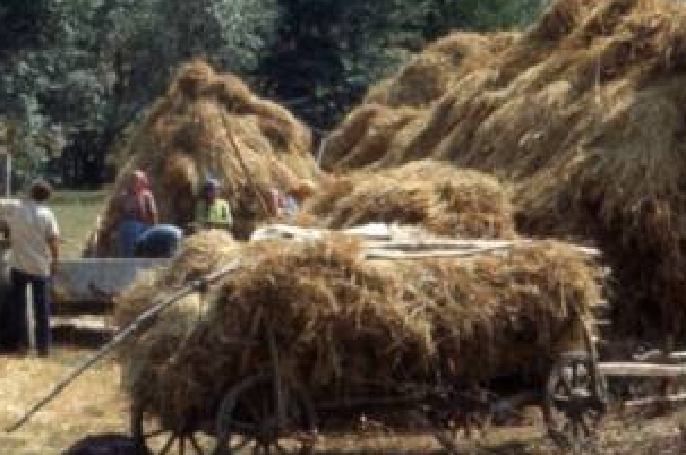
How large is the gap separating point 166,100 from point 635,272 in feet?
38.9

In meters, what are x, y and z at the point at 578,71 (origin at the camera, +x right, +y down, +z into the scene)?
(1.88, -1.25, 18.23)

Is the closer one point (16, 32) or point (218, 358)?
point (218, 358)

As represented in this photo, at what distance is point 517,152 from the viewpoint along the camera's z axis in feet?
59.9

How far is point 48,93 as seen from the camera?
160 feet

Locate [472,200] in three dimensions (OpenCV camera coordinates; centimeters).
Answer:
(96, -20, 1707)

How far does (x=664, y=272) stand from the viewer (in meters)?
17.1

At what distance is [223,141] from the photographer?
27.3 m

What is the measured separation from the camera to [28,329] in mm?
21440

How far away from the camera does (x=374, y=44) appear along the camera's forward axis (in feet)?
186

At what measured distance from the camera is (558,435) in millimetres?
14901

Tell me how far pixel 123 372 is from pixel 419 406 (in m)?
1.91

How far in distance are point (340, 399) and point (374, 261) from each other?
902mm

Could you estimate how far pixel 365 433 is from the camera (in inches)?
588

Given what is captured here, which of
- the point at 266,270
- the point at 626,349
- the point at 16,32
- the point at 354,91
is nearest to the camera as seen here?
the point at 266,270

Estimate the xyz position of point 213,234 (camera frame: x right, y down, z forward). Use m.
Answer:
(-0.86, 0.05, 15.22)

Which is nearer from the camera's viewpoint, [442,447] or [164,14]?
[442,447]

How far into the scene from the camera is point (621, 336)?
56.6 feet

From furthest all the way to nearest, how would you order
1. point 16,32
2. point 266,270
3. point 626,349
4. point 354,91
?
1. point 354,91
2. point 16,32
3. point 626,349
4. point 266,270

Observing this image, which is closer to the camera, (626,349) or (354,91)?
(626,349)

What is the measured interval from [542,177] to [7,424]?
14.8 feet

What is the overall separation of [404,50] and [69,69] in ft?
37.1

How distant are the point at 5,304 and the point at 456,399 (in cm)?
777
